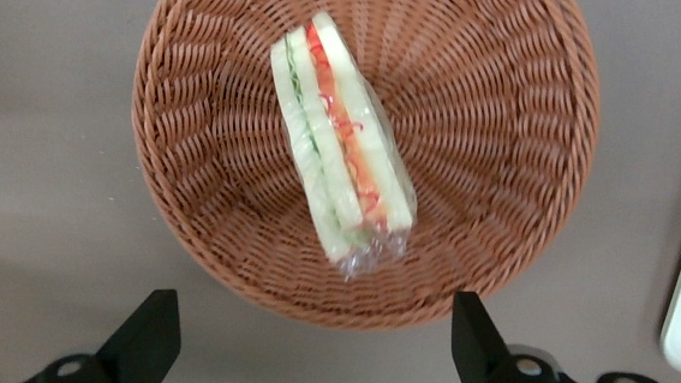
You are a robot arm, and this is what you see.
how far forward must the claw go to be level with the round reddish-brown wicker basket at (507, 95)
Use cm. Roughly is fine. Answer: 18 centimetres
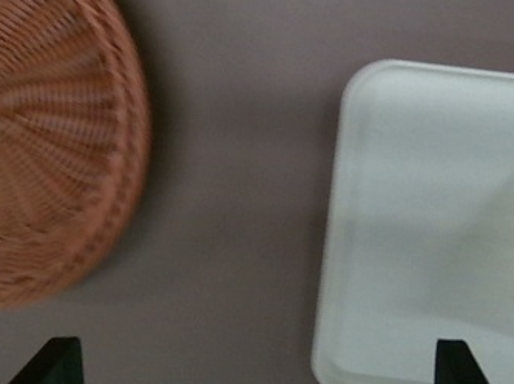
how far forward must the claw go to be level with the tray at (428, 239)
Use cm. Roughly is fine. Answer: 27 centimetres
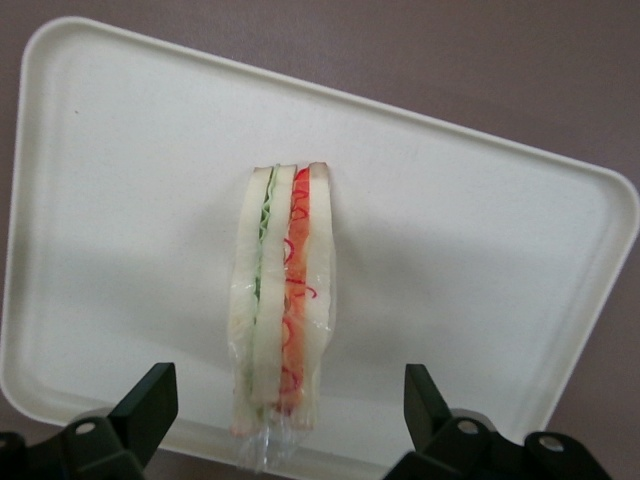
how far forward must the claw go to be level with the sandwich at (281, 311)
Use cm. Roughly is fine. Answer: 2 centimetres
